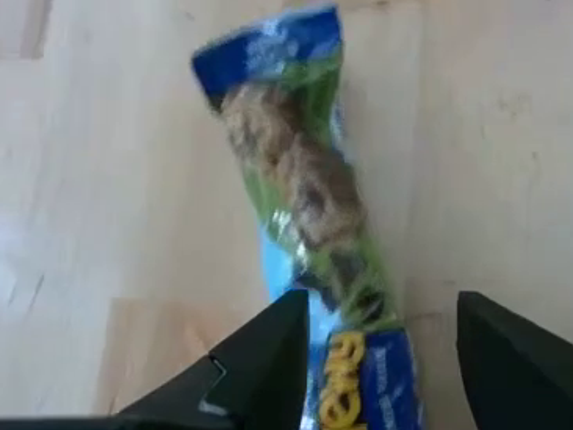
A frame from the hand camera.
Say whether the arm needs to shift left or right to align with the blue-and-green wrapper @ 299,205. left
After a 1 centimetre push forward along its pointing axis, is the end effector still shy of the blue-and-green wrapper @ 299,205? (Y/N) Y
